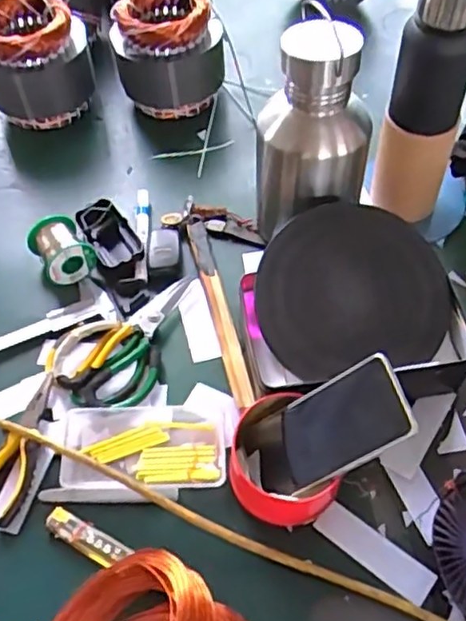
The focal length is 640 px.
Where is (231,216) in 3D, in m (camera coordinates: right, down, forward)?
(-0.002, -0.119, 0.809)

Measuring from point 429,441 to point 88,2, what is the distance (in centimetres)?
88.2

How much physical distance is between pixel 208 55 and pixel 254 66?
0.13 m

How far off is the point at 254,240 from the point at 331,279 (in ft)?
0.57

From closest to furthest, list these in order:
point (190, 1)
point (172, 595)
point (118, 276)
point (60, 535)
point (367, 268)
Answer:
point (172, 595) < point (60, 535) < point (367, 268) < point (118, 276) < point (190, 1)

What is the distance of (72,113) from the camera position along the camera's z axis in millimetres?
924

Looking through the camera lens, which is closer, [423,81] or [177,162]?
[423,81]

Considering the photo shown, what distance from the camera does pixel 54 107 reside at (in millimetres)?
929

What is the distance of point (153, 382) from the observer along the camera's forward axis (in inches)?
26.37

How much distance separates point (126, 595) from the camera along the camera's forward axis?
543mm

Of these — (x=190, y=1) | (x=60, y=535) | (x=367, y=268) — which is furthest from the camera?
(x=190, y=1)

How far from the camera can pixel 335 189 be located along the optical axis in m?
0.69

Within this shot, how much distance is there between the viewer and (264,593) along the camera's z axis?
21.59 inches

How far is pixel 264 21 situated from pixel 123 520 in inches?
38.60

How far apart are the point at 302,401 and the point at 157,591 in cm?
20.7

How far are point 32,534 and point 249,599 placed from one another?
0.685 feet

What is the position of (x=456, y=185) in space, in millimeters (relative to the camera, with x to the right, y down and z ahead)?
(290, -162, 826)

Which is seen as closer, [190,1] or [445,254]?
[445,254]

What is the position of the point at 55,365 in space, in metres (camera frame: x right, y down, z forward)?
(-0.188, 0.058, 0.675)

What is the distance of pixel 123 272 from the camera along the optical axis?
2.432 feet

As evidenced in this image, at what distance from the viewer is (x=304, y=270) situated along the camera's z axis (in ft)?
2.13

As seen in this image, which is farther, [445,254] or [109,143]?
[109,143]

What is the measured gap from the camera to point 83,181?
91.9cm
